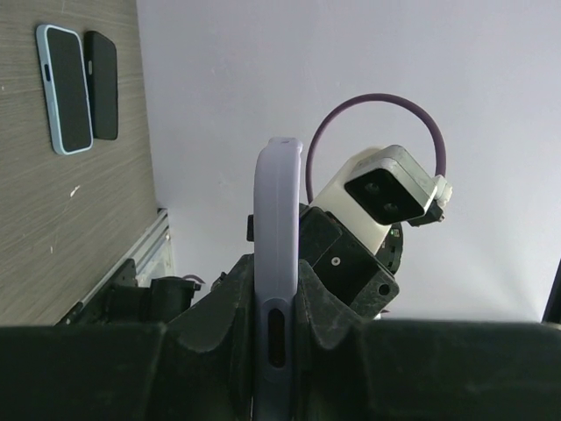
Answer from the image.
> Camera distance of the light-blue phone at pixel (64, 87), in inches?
18.5 inches
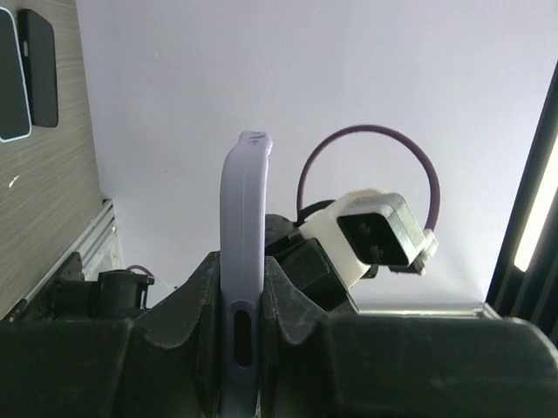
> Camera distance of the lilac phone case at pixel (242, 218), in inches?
3.9 inches
